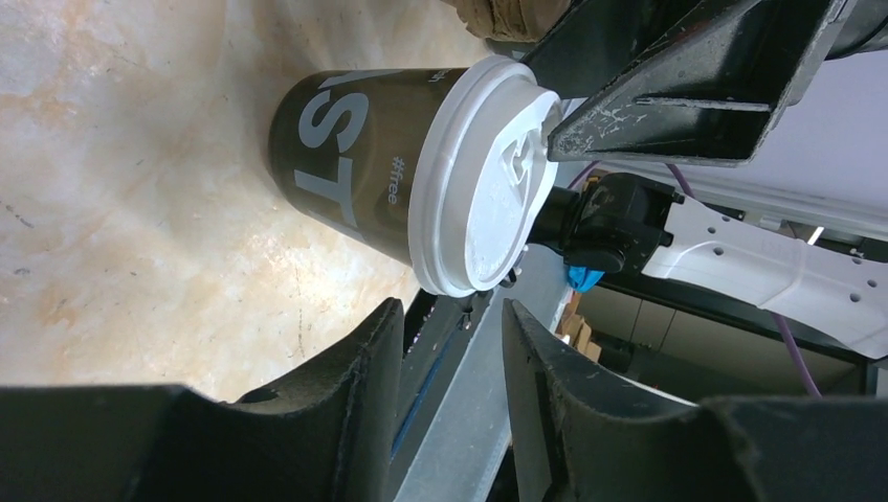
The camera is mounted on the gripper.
How far ahead along the tool axis is the lid @ [485, 172] from the TCP? Answer in inches.
1.0
To center the gripper on the lid @ [485, 172], go left or right?
right
